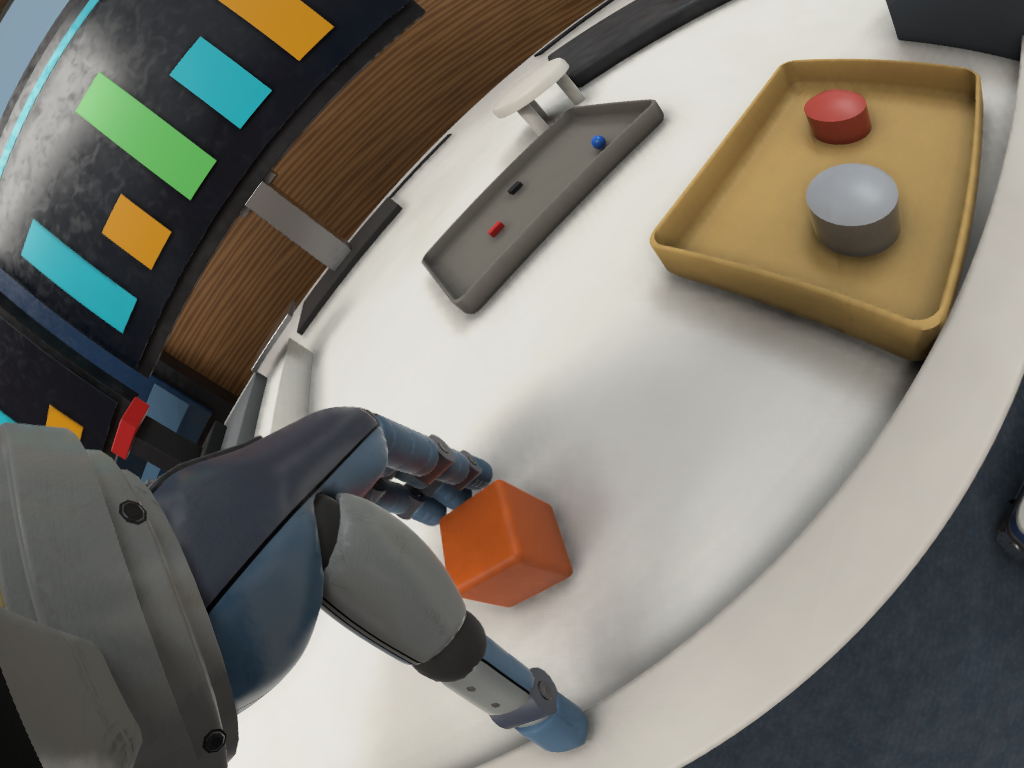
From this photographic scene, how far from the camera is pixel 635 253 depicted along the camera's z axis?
8.39 inches

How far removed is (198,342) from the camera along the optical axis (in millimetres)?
1376

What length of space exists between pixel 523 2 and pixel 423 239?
147.8 centimetres

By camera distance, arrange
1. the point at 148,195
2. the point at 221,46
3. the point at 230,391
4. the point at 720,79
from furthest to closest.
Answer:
the point at 230,391, the point at 148,195, the point at 221,46, the point at 720,79

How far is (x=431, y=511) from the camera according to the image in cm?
17.7

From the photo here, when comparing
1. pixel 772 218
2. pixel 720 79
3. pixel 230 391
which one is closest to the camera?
pixel 772 218

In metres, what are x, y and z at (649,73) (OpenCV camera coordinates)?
(0.140, -0.316, 0.337)

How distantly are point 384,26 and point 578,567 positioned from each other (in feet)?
2.797

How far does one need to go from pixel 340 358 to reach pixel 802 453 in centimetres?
46.7

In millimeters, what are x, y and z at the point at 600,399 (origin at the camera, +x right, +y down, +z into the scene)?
(38, 7, 180)

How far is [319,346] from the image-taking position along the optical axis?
1.909 ft

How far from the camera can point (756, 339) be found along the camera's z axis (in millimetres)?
141

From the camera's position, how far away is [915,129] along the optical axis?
0.111 metres

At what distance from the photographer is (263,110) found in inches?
21.36

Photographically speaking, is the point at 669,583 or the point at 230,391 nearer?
the point at 669,583

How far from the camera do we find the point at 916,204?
105mm

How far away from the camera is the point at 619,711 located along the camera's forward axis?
0.088m

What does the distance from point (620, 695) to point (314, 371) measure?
1.768ft

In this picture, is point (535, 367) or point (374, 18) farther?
point (374, 18)

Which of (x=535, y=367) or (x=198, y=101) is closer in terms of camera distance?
(x=535, y=367)

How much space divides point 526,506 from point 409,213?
1.987ft

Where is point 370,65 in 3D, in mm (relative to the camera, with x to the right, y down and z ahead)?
(-498, -1120, 1145)

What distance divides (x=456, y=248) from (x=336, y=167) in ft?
4.120
